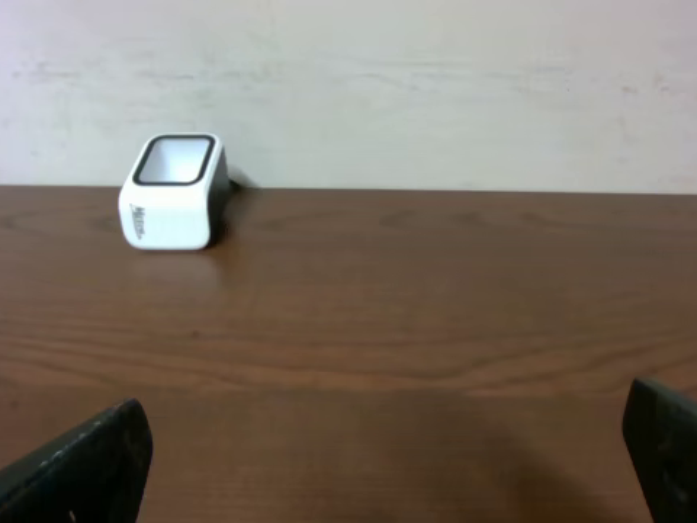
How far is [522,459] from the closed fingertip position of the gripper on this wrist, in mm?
215

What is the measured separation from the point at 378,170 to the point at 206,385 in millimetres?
355

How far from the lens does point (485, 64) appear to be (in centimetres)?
51.7

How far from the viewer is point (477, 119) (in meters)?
0.55

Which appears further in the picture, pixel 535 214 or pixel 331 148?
pixel 331 148

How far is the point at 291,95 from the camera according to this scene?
0.55 meters

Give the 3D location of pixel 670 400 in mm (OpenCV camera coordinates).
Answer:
(56, 24, 78)

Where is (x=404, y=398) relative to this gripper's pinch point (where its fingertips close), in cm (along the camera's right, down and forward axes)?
(3.2, 5.7, 21.8)

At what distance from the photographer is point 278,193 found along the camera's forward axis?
60.2cm

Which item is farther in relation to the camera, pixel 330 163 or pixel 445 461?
pixel 330 163

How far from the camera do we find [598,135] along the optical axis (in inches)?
21.49

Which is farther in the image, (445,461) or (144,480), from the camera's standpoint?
(445,461)

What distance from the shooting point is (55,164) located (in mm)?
622

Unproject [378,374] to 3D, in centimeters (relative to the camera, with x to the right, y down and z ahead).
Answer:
(2.2, 8.0, 33.3)

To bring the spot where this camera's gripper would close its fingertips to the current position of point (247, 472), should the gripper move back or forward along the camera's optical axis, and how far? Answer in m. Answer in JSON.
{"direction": "forward", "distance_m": 0.176}

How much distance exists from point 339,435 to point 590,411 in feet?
0.53

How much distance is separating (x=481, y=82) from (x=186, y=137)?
333 mm

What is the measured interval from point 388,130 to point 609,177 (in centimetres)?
28.4

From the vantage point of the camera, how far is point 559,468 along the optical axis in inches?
10.36

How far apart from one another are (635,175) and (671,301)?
0.786 feet

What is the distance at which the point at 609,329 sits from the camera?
0.36 m

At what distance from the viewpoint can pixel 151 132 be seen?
0.59 m

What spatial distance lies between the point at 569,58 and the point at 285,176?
36.0 cm

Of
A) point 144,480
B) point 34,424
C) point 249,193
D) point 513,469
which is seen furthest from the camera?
point 249,193

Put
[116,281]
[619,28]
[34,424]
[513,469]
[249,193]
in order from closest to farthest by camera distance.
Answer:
[513,469], [34,424], [116,281], [619,28], [249,193]

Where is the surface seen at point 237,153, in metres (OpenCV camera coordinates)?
(-0.137, -0.135, 0.594)

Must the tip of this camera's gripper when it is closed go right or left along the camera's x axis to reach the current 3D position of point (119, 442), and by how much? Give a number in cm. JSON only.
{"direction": "left", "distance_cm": 4.6}
